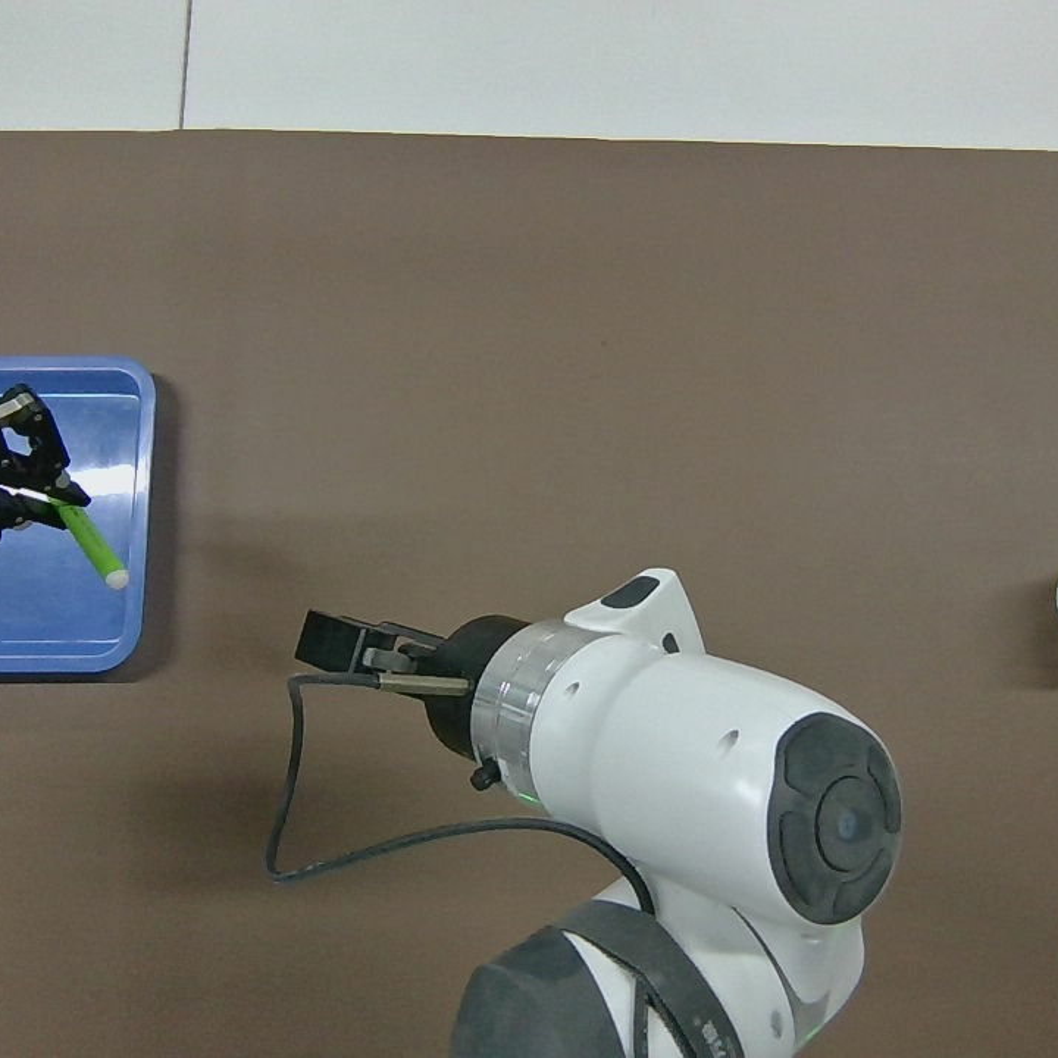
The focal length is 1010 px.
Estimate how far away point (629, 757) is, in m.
0.377
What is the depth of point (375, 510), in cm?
88.4
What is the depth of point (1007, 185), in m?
0.936
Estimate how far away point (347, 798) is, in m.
0.846
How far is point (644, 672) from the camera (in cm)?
39.9
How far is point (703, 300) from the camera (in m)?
0.924
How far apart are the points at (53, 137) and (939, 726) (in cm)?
95.8
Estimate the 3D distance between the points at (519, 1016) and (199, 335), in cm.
72.3
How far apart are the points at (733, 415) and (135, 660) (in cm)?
55.7
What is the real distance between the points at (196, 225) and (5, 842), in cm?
55.6
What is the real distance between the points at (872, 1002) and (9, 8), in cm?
118.1
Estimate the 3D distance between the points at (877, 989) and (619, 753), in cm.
57.7
